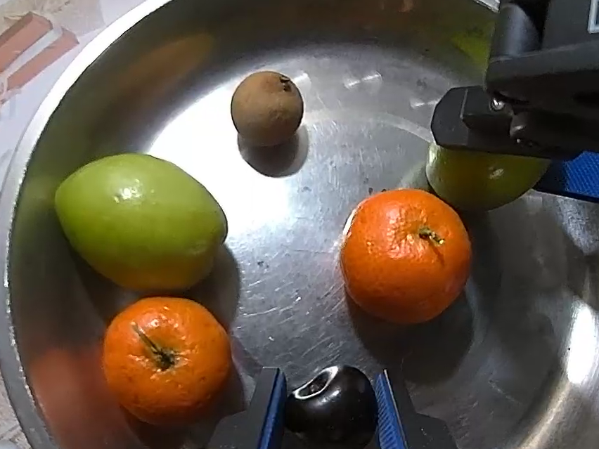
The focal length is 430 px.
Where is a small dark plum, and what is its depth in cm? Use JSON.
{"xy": [331, 408], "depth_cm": 11.1}
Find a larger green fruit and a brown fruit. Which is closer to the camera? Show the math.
Larger green fruit: pixel (139, 222), depth: about 10.6 cm
Brown fruit: pixel (266, 108), depth: about 13.3 cm
Comparison: 10.6 < 13.3
Answer: larger green fruit
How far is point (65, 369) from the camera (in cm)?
10.6
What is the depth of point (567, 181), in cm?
12.4
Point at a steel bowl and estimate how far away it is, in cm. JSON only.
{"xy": [36, 165], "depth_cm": 10.8}
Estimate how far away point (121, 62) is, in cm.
12.5
